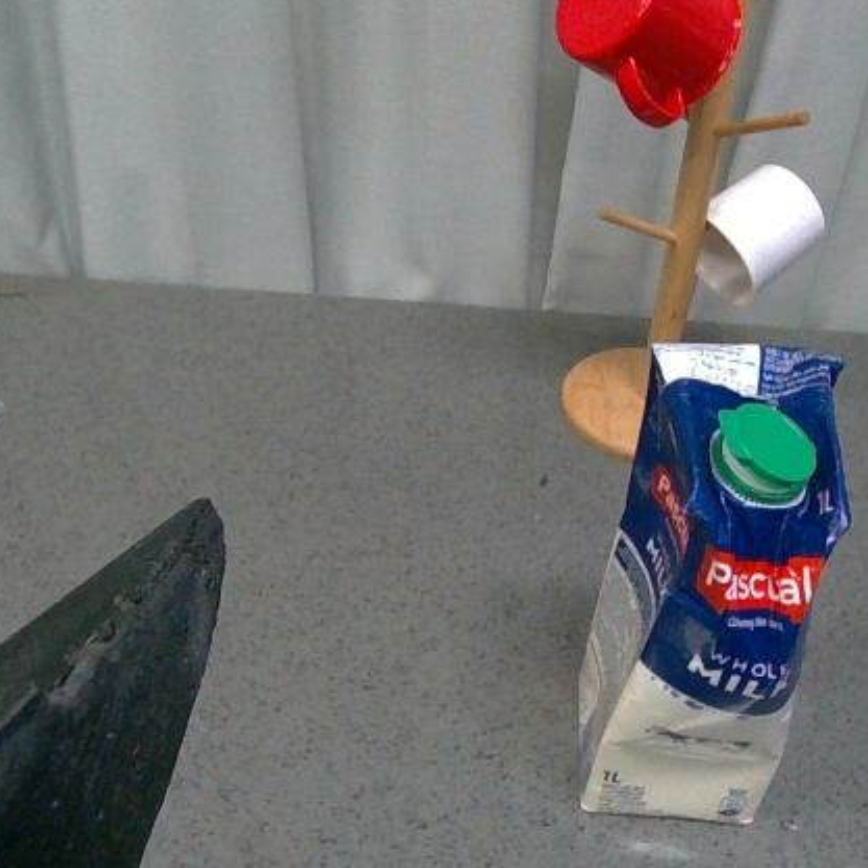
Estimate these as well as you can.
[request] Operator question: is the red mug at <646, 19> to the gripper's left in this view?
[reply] No
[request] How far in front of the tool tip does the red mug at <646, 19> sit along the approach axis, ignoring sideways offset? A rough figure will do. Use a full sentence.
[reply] The forward distance from the fingertips along the gripper's axis to the red mug at <646, 19> is 34 cm.
